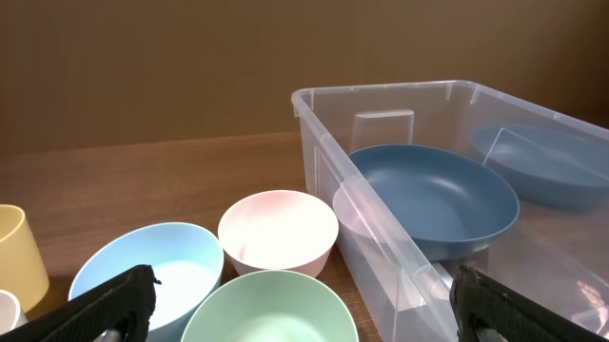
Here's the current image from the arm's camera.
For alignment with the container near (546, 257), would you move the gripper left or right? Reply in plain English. To bring the tool in line with the container near (546, 257), nudge it right.
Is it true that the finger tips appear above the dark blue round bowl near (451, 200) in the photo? No.
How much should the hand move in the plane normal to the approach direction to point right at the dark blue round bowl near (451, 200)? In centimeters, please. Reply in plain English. The alignment correction needed for the dark blue round bowl near (451, 200) in the end effector's frame is 17.7 centimeters to the right and 12.4 centimeters down.
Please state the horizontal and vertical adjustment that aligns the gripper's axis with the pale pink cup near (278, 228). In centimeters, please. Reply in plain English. The sideways and vertical offset from the gripper's axis to the pale pink cup near (278, 228) is 3.2 centimeters to the left and 14.4 centimeters down.
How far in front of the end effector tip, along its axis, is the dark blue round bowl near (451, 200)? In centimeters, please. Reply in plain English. Depth-wise, along the approach, the dark blue round bowl near (451, 200) lies in front of the fingers by 25.0 centimeters.
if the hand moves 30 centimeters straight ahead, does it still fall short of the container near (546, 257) no
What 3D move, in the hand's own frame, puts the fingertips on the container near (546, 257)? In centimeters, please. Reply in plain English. In the end effector's own frame, reaching the container near (546, 257) takes a move of 26.2 centimeters to the right, 15.7 centimeters down and 18.7 centimeters forward.
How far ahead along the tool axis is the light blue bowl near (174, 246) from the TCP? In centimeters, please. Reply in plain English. Along the gripper's pointing direction, the light blue bowl near (174, 246) lies ahead of the fingertips by 17.7 centimeters.
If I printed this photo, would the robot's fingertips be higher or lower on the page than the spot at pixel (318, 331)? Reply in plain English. The robot's fingertips are higher in the photo.
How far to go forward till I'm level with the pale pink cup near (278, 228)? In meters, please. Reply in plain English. The fingertips would draw even with the pale pink cup near (278, 228) after a forward move of 0.222 meters.
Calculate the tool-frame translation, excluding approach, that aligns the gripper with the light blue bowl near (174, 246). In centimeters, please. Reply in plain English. To line the gripper up with the light blue bowl near (174, 246) in its own frame, it should move 13.3 centimeters to the left and 13.4 centimeters down.
